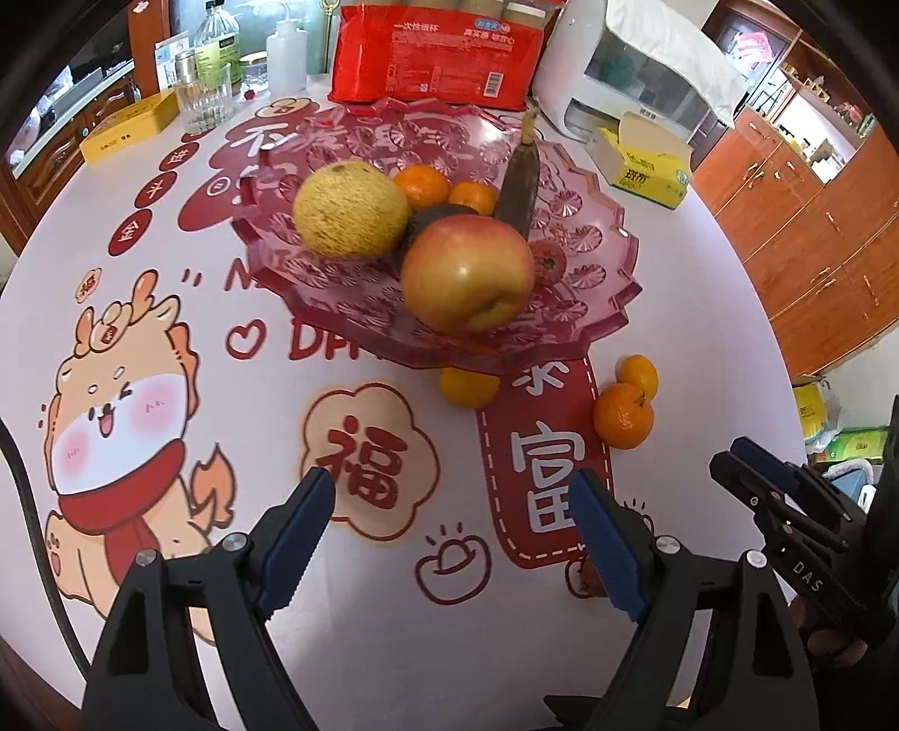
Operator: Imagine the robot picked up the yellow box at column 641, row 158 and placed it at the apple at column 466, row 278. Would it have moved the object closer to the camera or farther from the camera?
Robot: closer
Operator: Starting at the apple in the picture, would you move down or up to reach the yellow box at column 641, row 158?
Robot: up
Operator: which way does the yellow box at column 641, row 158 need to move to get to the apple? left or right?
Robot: left
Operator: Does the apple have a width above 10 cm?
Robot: nope
